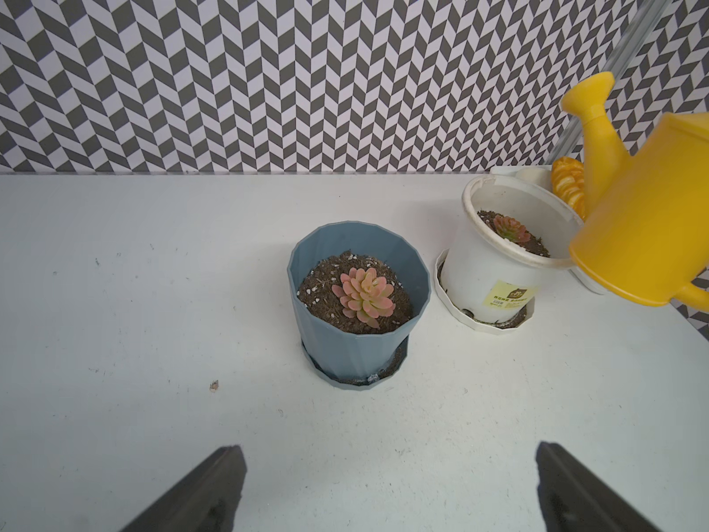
point (296, 250) depth from viewpoint = 31 cm
point (492, 99) depth from viewpoint = 65 cm
point (347, 209) depth from viewpoint = 55 cm
point (36, 231) depth from viewpoint = 41 cm
